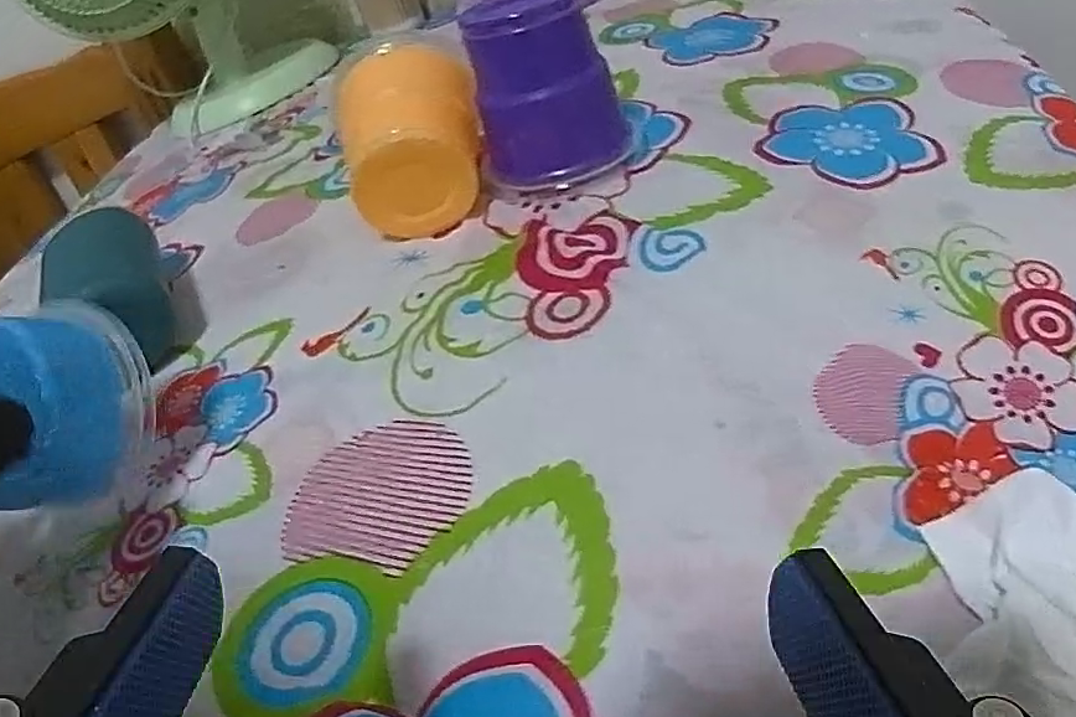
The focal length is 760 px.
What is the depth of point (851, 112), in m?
0.306
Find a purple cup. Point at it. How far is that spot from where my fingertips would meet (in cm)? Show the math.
Where the fingertips would meet: at (500, 560), depth ≈ 12.9 cm
Purple cup: at (551, 114), depth ≈ 30.2 cm
Ahead = object depth - fingertip depth = 30.2 - 12.9 = 17.3 cm
Right of the fingertips ≈ 2.2 cm
Down from the fingertips ≈ -13.3 cm
Distance = √(ahead² + right² + down²) = √(17.3² + 2.2² + (-13.3)²) = 21.9 cm
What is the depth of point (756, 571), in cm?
15.8
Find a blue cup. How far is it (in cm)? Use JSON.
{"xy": [68, 360], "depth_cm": 19.9}
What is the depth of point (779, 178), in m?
0.279
